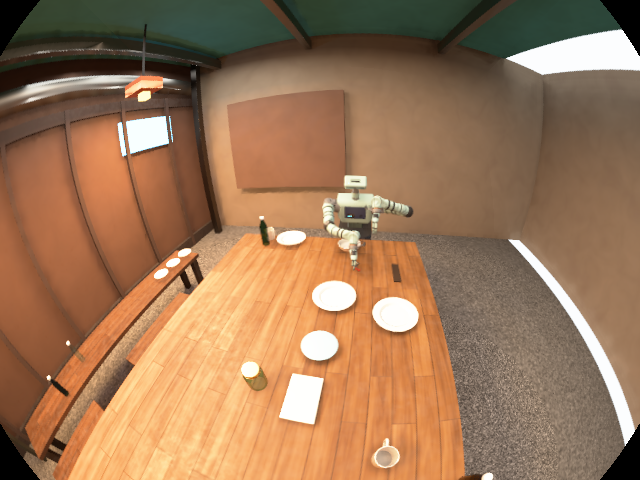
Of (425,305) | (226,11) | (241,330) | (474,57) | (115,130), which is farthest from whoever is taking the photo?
(474,57)

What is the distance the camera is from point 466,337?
5.581 feet

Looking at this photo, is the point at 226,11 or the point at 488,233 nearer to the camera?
the point at 226,11

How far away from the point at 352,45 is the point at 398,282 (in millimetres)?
3273

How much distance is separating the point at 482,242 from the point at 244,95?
4.806 meters

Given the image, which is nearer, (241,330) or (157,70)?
(241,330)

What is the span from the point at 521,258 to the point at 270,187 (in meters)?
4.594

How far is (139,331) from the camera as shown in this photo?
1.817m

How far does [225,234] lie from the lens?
3.909 meters

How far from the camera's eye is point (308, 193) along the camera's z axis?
3646 millimetres

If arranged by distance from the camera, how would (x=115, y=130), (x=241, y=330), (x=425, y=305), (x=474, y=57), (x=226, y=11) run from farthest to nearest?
(x=474, y=57), (x=115, y=130), (x=226, y=11), (x=425, y=305), (x=241, y=330)

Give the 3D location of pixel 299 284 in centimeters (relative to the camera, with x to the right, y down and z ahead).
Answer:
(-13.4, 29.0, 142.5)

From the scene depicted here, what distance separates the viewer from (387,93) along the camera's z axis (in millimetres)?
2644

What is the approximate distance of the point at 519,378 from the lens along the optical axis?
1.134m

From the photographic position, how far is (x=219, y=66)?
2686mm

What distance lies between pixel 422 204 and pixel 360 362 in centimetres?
310.0

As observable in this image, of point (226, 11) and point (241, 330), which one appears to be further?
point (226, 11)

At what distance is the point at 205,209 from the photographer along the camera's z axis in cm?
395.7

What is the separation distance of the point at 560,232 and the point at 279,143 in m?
4.785

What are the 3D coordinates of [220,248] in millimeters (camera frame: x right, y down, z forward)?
(-1659, 142, 3453)

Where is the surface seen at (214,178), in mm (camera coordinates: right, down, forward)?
(-2013, -1173, 3804)

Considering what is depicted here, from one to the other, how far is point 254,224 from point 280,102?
7.468 ft

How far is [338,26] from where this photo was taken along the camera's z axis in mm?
2027
